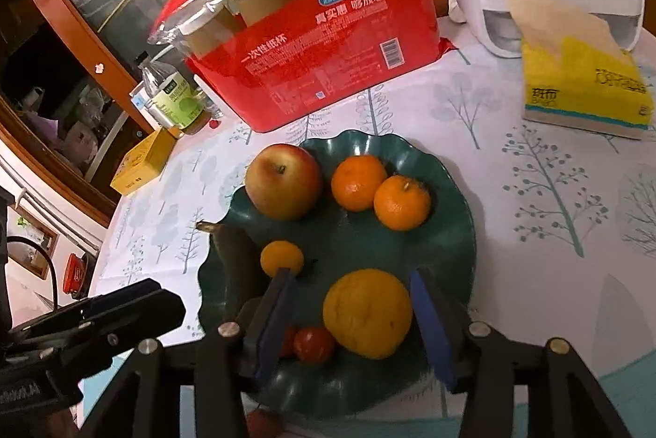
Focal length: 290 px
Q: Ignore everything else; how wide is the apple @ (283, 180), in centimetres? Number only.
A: 6.5
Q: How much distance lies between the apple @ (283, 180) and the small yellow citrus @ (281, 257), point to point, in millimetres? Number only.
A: 61
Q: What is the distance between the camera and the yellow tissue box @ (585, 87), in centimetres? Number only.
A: 16.5
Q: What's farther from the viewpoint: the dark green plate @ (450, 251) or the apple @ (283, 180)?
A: apple
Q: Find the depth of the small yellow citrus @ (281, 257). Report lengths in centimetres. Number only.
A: 21.5
